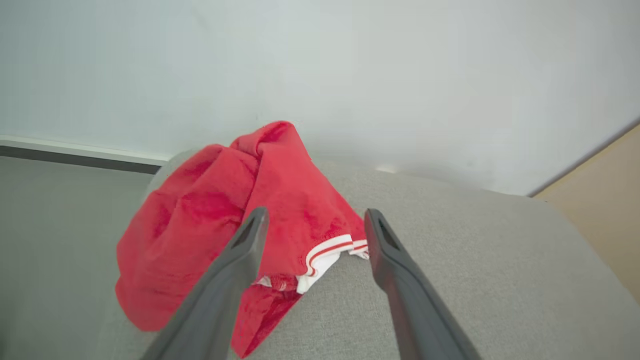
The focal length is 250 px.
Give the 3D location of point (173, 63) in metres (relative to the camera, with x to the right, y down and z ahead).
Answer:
(-0.269, -0.252, 0.445)

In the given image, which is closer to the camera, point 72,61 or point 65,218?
point 72,61

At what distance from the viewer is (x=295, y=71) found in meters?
0.48

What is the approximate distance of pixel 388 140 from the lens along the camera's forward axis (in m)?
0.62

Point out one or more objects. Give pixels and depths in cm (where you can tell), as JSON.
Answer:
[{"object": "seat", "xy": [450, 280], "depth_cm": 31.1}, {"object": "clothing", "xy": [210, 220]}]

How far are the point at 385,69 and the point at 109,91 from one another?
1.804 ft

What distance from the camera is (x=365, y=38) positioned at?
43.8cm

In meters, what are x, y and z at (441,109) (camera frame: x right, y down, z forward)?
(0.283, -0.207, 0.559)

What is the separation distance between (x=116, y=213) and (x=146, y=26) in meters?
0.41

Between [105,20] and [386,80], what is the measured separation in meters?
0.51

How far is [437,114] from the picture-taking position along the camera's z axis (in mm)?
569

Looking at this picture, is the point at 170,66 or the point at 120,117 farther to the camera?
the point at 120,117

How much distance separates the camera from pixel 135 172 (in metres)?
0.64

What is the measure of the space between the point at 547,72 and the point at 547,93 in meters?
0.06

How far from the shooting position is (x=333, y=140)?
2.019ft

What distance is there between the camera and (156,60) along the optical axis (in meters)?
0.44

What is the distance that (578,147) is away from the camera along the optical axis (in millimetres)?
677

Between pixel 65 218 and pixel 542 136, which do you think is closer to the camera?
pixel 65 218
